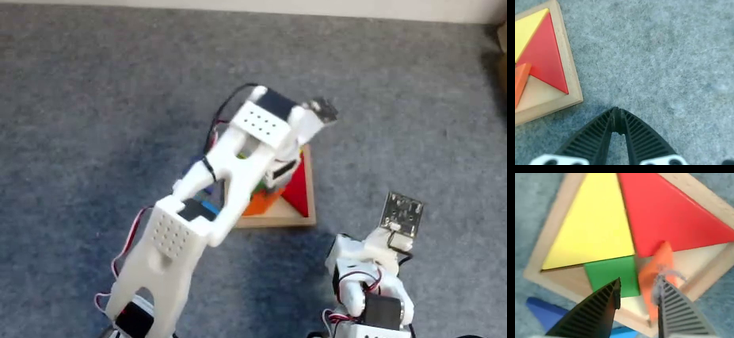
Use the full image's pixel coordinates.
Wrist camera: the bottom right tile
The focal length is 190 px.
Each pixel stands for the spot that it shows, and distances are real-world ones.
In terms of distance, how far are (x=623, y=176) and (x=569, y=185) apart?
1.26 inches

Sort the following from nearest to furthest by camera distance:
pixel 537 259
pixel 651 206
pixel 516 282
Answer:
pixel 651 206, pixel 537 259, pixel 516 282

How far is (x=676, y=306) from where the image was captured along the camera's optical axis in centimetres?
9.5

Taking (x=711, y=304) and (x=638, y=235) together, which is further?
(x=711, y=304)

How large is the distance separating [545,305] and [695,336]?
129 mm

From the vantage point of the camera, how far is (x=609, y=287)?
11.9 cm

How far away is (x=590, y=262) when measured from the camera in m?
0.135

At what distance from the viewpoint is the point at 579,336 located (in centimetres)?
8.3

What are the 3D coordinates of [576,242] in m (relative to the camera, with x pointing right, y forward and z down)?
(-0.032, 0.127, -0.009)

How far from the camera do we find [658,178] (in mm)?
106

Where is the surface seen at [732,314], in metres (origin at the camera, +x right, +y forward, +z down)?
(0.095, 0.166, 0.052)

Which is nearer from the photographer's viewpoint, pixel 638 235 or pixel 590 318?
pixel 590 318

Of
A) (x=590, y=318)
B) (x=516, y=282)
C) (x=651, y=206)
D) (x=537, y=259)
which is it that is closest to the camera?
(x=590, y=318)

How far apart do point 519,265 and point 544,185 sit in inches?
2.65

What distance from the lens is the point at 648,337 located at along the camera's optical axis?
0.185m

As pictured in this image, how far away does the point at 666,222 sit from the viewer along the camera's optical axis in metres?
0.117

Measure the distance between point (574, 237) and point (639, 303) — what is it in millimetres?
78

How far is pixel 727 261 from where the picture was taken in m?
0.131

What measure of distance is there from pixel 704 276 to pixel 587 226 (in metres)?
0.091

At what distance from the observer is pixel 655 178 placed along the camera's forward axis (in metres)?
0.106

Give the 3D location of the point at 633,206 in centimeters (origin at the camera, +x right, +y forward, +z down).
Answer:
(0.5, 11.4, -2.9)
